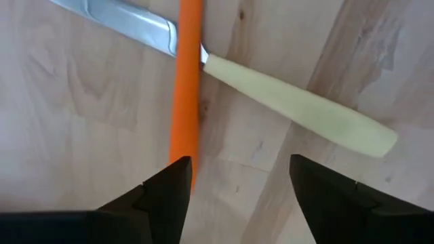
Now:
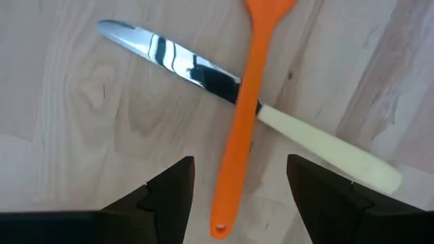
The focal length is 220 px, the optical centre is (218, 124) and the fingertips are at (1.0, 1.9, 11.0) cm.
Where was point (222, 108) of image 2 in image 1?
[167, 64]
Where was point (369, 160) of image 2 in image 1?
[355, 121]
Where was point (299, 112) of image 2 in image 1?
[258, 60]
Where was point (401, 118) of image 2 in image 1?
[402, 61]
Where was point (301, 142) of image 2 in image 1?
[263, 101]
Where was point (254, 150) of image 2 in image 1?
[211, 107]
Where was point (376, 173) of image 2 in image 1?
[364, 136]
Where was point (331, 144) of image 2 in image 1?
[303, 103]
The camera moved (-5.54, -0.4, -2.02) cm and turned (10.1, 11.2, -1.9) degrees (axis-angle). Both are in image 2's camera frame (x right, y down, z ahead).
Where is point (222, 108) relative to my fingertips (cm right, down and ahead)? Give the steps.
Match in image 1: (167, 64)
Lens distortion: small
Corrected for the turn = (167, 64) rotated by (-10.1, -11.2, 1.9) degrees = (123, 99)
Disparity in x = 123 - 222 = -99 px
Pixels from centre = 123 - 218 = -95 px
Depth = (focal length · move right - pixels from centre · move ahead) / disparity = (220 · (-5.54) - (-95) · (-2.02)) / (-99) = (-1218.8 - 191.9) / (-99) = -1410.7 / (-99) = 14.2 cm
Right of the camera = (x - centre x) · depth / focal length = (222 - 218) · 14.2 / 220 = 0.3 cm
Down from the camera = (y - centre y) · depth / focal length = (108 - 124) · 14.2 / 220 = -1.0 cm
Offset = (right, down, depth) - fingertips = (0.3, -1.0, 14.2) - (1.0, 1.9, 11.0) = (-0.7, -2.9, 3.2) cm
If I closed now, would that point be between the fingertips? no
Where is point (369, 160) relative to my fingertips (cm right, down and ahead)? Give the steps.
Match in image 1: (355, 121)
Lens distortion: small
Corrected for the turn = (355, 121) rotated by (-10.1, -11.2, 1.9) degrees = (302, 162)
Disparity in x = 302 - 369 = -67 px
Pixels from centre = 302 - 218 = 84 px
Depth = (focal length · move right - pixels from centre · move ahead) / disparity = (220 · (-5.54) - 84 · (-2.02)) / (-67) = (-1218.8 - (-169.68)) / (-67) = -1049.12 / (-67) = 15.7 cm
Right of the camera = (x - centre x) · depth / focal length = (369 - 218) · 15.7 / 220 = 10.8 cm
Down from the camera = (y - centre y) · depth / focal length = (160 - 124) · 15.7 / 220 = 2.6 cm
Offset = (right, down, depth) - fingertips = (10.8, 2.6, 15.7) - (1.0, 1.9, 11.0) = (9.8, 0.7, 4.7) cm
If I closed now, would that point be between the fingertips? no
